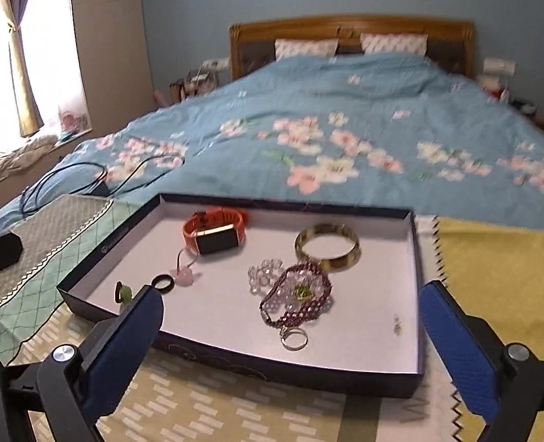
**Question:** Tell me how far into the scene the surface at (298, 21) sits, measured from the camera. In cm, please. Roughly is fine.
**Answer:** 196 centimeters

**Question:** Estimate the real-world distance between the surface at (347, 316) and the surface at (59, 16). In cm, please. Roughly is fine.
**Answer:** 287 centimeters

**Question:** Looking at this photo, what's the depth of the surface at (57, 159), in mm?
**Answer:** 1938 millimeters

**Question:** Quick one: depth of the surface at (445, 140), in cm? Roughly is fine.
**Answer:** 81 centimeters

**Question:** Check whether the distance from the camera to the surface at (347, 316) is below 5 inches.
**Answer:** no

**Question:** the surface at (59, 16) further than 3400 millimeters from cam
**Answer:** no

